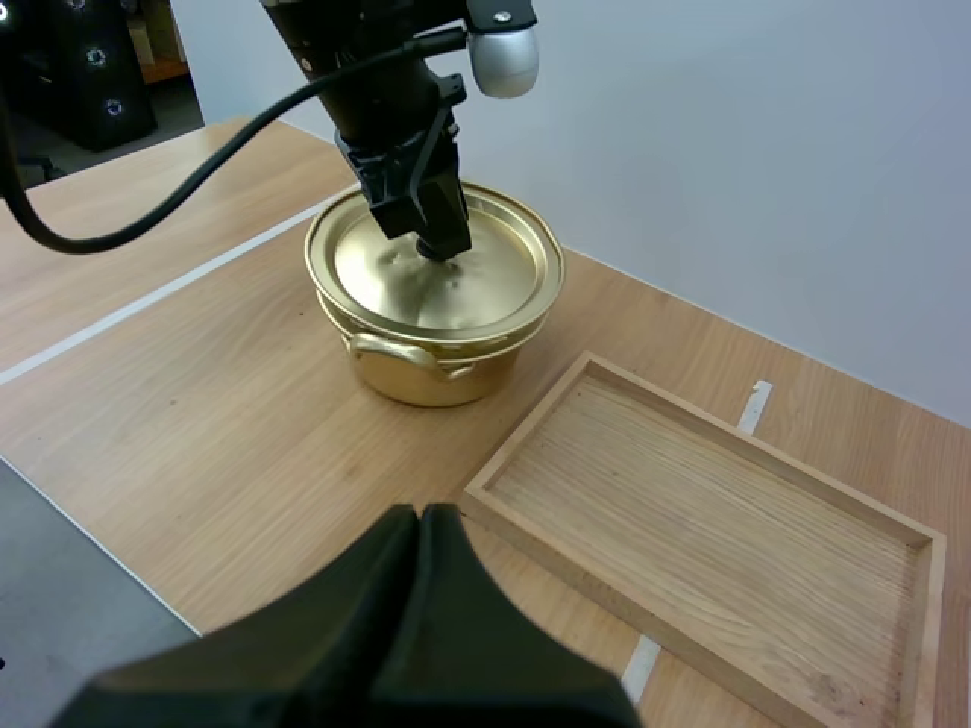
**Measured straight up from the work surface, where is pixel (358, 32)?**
It's 9.5 in up.

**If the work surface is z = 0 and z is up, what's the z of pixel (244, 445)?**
Its height is 0.0 in.

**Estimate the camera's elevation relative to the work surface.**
The camera is at 12.8 in.

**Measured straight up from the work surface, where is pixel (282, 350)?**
Its height is 0.0 in.

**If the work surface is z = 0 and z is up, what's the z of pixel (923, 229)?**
Its height is 5.3 in.

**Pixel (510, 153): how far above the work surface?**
Its height is 2.8 in.

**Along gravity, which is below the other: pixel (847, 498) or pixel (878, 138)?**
It's pixel (847, 498).

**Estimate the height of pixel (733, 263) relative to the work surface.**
It's 2.1 in up.

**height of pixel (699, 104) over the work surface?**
Its height is 6.5 in.

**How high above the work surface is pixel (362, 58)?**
Its height is 9.0 in.

